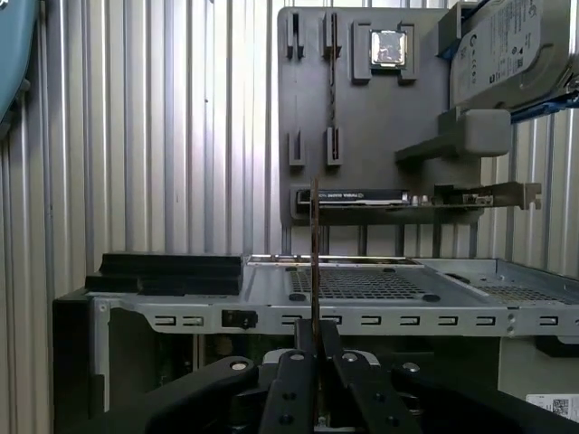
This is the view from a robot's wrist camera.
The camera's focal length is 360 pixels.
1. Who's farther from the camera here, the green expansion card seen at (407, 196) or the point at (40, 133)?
The point at (40, 133) sits farther back.
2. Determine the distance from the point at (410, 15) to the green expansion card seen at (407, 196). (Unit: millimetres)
It comes to 193 millimetres.
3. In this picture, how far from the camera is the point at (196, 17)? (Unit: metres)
I'd say 0.35 metres.
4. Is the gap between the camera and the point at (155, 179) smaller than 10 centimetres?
No.
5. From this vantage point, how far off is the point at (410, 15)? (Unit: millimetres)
I'd estimate 350 millimetres.
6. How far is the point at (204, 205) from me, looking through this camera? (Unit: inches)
Estimated at 14 inches.
